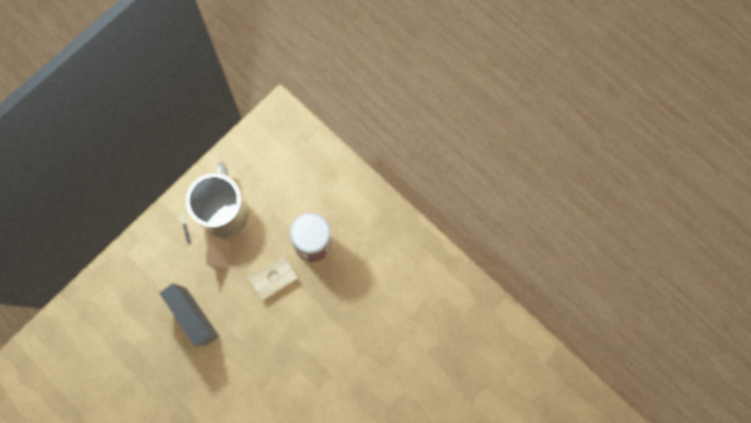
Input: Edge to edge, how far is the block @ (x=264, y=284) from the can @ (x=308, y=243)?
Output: 2.2 centimetres
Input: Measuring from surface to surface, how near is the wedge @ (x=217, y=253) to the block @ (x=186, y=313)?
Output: 5.8 centimetres
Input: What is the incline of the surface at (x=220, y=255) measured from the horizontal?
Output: 70 deg
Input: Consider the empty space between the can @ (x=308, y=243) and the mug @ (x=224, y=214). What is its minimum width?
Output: 9.5 centimetres
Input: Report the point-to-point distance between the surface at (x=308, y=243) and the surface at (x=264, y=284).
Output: 14.1 centimetres
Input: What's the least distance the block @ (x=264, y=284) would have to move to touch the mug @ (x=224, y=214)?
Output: 8.4 centimetres
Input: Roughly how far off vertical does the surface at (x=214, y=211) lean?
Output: 90 deg
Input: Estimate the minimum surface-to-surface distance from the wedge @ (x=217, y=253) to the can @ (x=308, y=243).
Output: 11.6 centimetres
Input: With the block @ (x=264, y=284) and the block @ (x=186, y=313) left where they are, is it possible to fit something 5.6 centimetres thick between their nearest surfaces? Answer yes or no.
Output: Yes
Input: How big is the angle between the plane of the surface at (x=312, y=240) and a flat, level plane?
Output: 1 deg
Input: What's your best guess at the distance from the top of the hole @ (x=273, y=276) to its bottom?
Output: 1.0 centimetres
